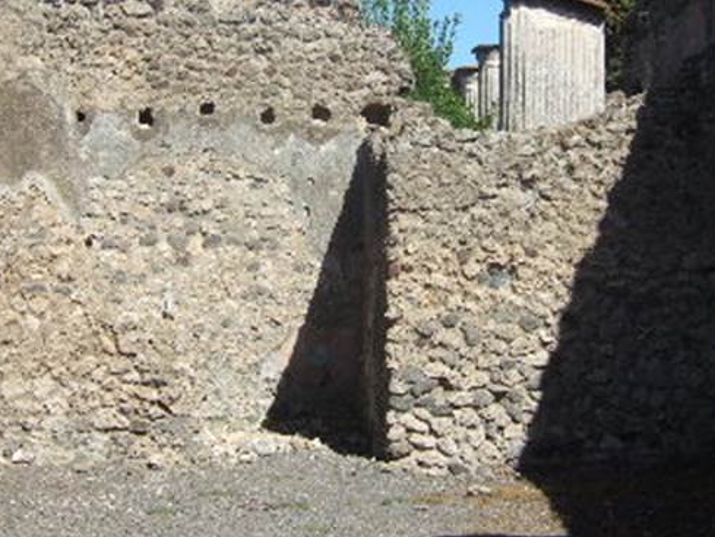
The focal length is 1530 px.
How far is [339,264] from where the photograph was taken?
1047 cm

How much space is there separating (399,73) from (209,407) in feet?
8.76

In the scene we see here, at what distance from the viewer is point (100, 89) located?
1021 cm

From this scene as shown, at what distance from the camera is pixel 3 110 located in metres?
9.74

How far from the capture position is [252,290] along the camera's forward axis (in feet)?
33.9

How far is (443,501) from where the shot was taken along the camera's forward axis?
27.4 feet

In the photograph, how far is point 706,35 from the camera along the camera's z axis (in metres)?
9.36

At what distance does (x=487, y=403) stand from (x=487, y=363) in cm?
23

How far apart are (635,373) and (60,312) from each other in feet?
12.1

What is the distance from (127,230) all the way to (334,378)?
173cm

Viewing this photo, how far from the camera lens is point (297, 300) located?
10418mm

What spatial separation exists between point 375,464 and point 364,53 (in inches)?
119

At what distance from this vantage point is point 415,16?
2422 centimetres

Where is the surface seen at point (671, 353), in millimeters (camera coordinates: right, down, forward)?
(1865, 502, 9121)

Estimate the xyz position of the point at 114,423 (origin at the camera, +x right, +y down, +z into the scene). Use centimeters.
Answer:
(-159, 101, 1004)

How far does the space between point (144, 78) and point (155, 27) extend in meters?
0.37

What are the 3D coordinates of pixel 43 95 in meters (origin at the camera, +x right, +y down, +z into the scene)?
(-2.06, -1.13, 9.96)

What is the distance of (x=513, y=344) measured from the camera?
9.08m
